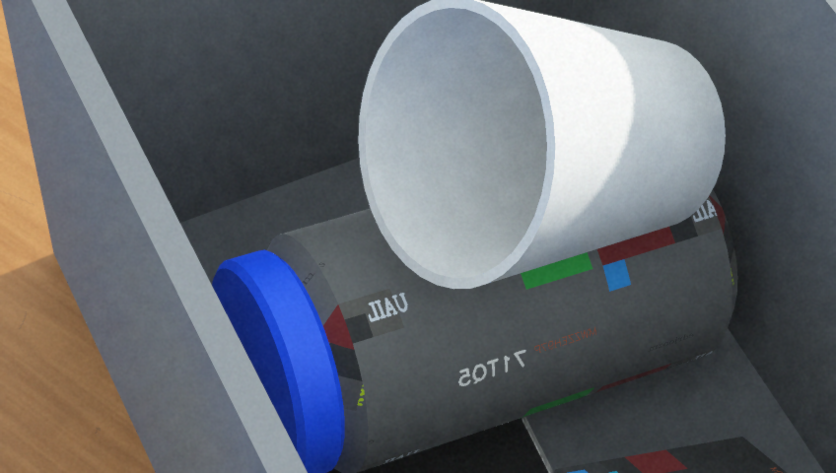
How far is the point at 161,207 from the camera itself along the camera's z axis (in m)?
0.517

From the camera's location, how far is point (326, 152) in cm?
72.8

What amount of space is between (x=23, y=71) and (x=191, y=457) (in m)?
0.130

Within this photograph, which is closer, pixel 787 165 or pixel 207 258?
pixel 787 165

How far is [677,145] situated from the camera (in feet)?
1.897

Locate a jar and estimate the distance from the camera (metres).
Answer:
(462,354), 0.607 metres

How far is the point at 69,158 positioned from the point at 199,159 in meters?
0.106

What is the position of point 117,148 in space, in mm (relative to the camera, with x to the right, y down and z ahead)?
(-75, -22, 528)

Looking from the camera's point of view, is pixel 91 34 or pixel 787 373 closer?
pixel 91 34

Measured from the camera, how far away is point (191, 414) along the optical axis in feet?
1.805

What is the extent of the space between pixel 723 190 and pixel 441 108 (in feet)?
0.365

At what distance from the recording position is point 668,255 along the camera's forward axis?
24.87 inches

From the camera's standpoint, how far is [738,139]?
64.1 cm

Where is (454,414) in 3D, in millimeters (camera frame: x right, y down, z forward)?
(11, 52, 616)

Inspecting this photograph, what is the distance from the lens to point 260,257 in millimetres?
613

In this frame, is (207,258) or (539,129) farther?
(207,258)

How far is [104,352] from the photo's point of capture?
0.679 m

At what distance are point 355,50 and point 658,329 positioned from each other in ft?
0.461
